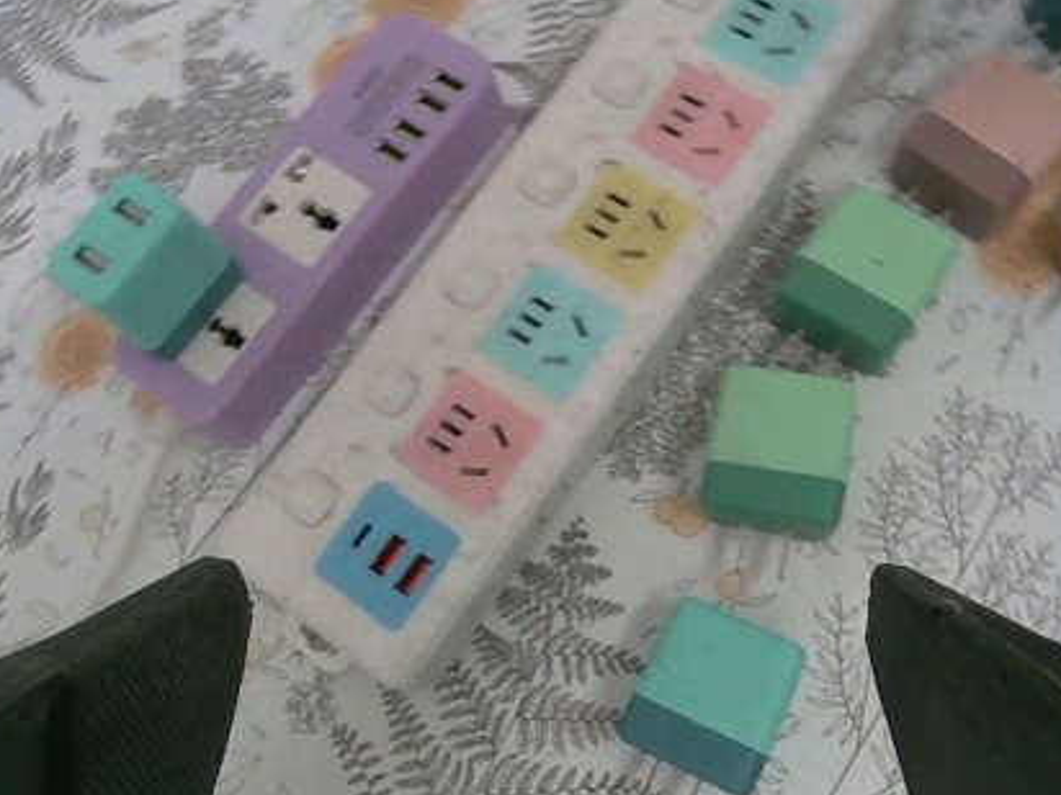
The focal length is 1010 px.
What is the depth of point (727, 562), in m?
0.316
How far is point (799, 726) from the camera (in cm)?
30.1
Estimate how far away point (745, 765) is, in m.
0.277
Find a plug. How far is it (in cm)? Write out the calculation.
Pixel: (137, 258)
Edges: (84, 216), (206, 314)
Span in pixels = √((206 - 84)² + (314 - 216)²) = 156 px
Physical span ≈ 4.6 cm
Depth = focal length · physical span / span in pixels = 1010 · 4.6 / 156 = 29.8 cm
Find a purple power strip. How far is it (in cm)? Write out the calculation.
Pixel: (374, 163)
Edges: (170, 410), (474, 51)
Span in pixels = √((474 - 170)² + (410 - 51)²) = 470 px
Physical span ≈ 15.7 cm
Depth = focal length · physical span / span in pixels = 1010 · 15.7 / 470 = 33.7 cm
